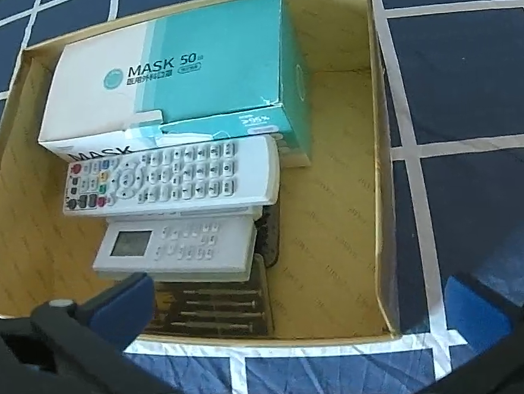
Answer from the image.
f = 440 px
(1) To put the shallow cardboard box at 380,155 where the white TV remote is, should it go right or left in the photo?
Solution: Left
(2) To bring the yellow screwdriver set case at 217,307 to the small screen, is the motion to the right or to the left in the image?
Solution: Left
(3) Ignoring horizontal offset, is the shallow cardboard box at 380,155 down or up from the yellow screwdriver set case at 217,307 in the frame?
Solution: Up
